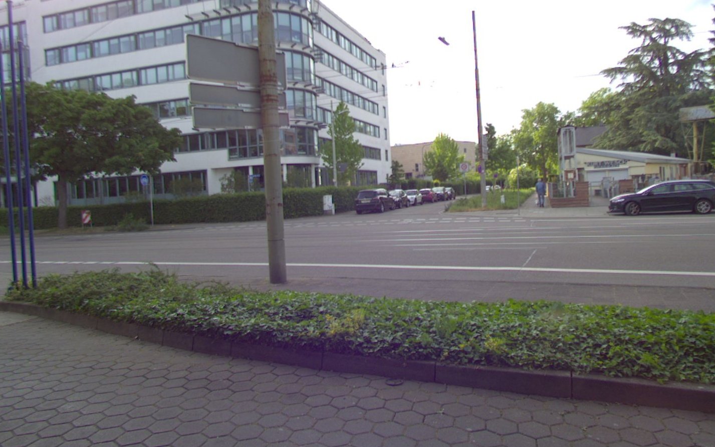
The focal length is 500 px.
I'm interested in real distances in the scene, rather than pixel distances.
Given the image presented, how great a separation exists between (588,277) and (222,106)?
7.22 m

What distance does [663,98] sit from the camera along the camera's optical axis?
6803cm

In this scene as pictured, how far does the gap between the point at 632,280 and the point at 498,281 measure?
7.32 feet

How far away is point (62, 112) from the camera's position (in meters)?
30.0

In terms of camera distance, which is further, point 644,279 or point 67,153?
point 67,153

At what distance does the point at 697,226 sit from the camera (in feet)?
50.4

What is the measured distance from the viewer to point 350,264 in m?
12.1

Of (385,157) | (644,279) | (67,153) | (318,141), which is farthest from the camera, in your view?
(385,157)

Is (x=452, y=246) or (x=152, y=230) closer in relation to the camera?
(x=452, y=246)

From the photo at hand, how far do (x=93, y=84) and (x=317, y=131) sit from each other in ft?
71.1

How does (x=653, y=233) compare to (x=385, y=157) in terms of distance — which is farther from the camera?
(x=385, y=157)

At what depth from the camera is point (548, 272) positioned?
31.5 feet

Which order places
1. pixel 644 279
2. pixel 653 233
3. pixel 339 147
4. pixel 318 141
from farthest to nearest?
pixel 318 141 > pixel 339 147 > pixel 653 233 > pixel 644 279

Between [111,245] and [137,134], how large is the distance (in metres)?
15.9

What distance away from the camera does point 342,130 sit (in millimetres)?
42179

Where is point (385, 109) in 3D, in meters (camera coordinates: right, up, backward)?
(4.14, 16.42, -73.07)

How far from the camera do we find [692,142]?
65.0m

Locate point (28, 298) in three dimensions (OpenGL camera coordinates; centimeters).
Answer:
(-509, -112, -804)

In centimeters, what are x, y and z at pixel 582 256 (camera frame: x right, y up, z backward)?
(506, -72, -1109)

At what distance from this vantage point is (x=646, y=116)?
2574 inches

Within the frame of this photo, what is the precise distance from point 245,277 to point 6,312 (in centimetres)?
431

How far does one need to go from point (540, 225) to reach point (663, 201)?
7.16m

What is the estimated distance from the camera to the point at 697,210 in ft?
70.7
